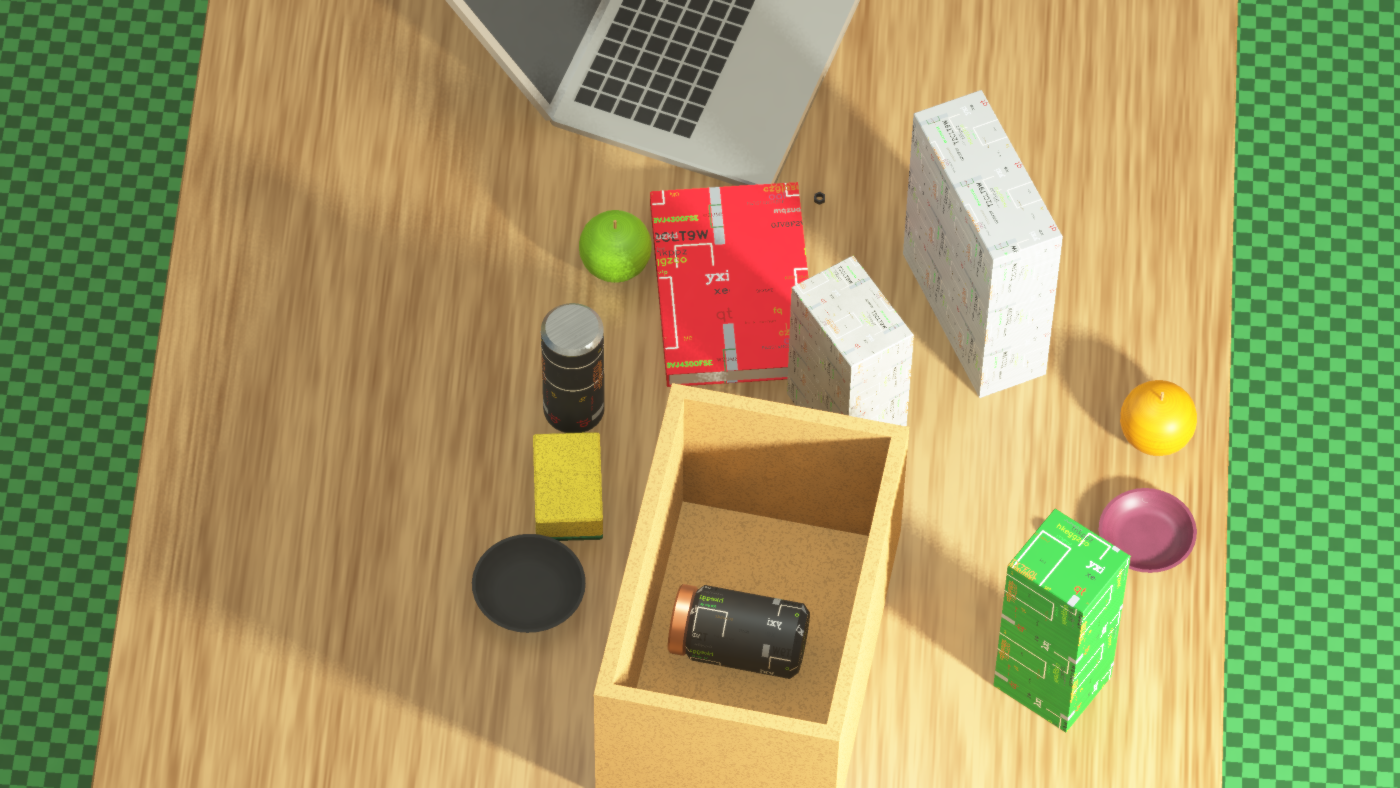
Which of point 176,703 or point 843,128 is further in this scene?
point 843,128

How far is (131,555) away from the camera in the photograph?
14.531ft

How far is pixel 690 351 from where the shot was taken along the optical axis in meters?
4.517

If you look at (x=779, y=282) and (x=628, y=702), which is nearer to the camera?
(x=628, y=702)

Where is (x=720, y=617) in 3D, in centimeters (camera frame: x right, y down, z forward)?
(1.7, 18.5, 432.6)

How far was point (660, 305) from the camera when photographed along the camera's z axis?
4.544 meters

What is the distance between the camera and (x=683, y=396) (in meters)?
4.317

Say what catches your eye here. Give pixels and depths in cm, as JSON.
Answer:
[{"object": "jar", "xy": [739, 630], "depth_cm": 432.3}, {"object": "can", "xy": [573, 368], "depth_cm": 440.1}]

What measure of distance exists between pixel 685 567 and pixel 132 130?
1434 millimetres

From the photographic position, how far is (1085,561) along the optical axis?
4198 mm

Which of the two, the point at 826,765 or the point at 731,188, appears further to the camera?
the point at 731,188

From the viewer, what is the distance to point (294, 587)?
14.481 ft

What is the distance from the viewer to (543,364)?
4.428m

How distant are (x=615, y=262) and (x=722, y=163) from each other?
0.531ft

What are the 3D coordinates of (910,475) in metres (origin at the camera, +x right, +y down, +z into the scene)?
(0.181, 0.070, 4.477)

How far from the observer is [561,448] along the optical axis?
14.594ft

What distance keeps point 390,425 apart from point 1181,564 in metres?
0.689

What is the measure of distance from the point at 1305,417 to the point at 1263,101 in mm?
405
